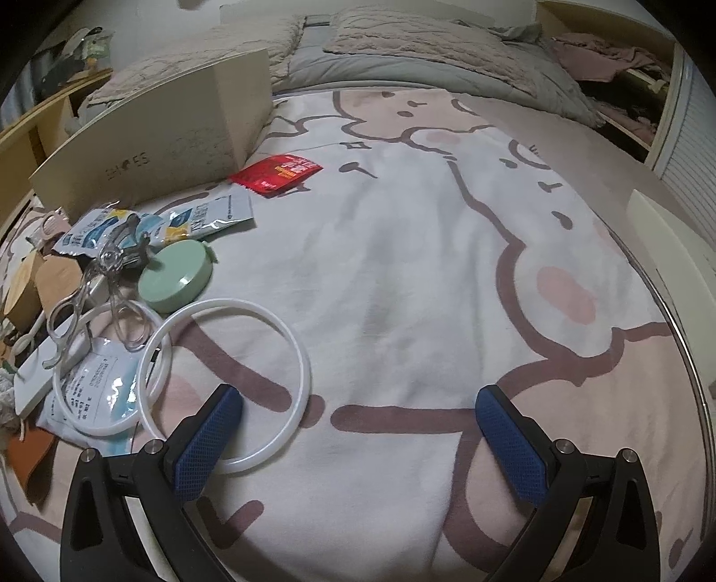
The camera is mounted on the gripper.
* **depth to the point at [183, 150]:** 7.3 in.
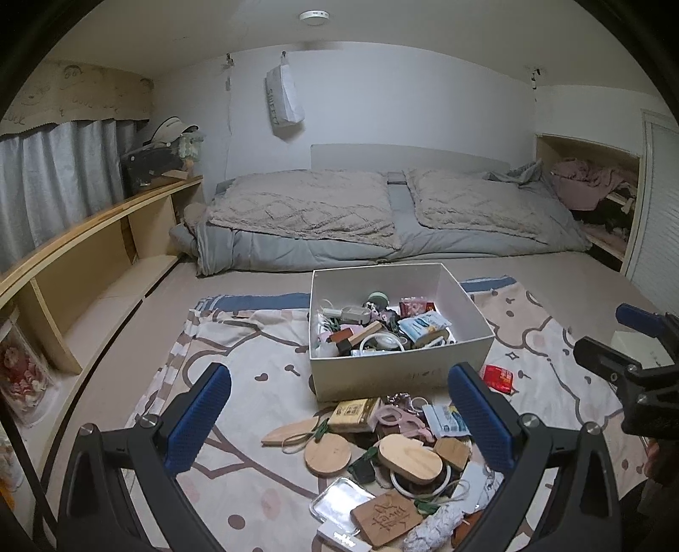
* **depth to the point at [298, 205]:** 35.6 in.
